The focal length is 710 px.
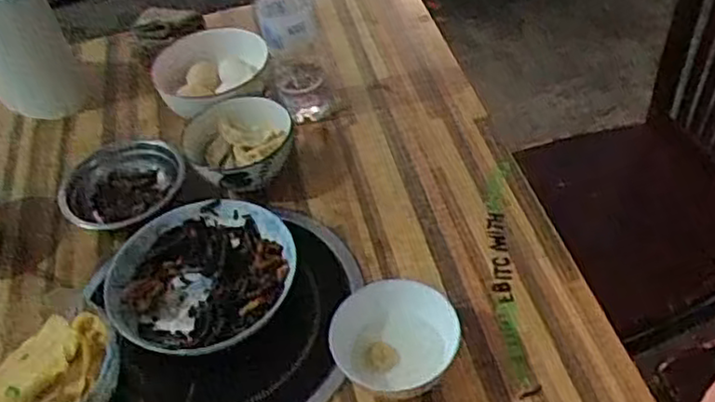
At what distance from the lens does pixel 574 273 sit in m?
0.720

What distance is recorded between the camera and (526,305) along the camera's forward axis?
704mm

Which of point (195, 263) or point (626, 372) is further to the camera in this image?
point (195, 263)

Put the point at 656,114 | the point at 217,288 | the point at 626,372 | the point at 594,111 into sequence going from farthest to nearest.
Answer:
the point at 594,111 > the point at 656,114 > the point at 217,288 > the point at 626,372

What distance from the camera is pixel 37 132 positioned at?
39.86 inches

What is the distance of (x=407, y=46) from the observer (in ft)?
3.485

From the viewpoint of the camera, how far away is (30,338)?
2.326ft

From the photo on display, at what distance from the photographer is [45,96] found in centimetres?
116.5

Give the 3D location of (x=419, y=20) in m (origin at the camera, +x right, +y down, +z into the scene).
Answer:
(0.095, -0.275, 1.092)

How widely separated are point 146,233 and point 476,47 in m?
1.932

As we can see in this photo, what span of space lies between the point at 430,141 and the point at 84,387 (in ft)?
1.599

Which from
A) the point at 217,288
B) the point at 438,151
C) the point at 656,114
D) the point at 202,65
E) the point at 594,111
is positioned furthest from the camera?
the point at 594,111

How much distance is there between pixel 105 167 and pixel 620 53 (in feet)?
5.894

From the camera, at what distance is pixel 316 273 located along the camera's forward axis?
0.757 m

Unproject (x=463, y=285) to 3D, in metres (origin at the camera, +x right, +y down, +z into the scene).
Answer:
(0.107, 0.086, 0.726)

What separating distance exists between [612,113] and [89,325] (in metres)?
1.825

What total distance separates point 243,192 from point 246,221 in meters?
0.070

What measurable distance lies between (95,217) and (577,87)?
1635 millimetres

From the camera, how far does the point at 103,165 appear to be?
2.872ft

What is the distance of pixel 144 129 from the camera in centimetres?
99.9

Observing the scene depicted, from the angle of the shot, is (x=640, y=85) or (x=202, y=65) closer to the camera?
(x=202, y=65)

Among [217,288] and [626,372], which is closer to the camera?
[626,372]

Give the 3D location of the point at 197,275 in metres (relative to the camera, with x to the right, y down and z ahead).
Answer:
(-0.173, 0.081, 0.776)
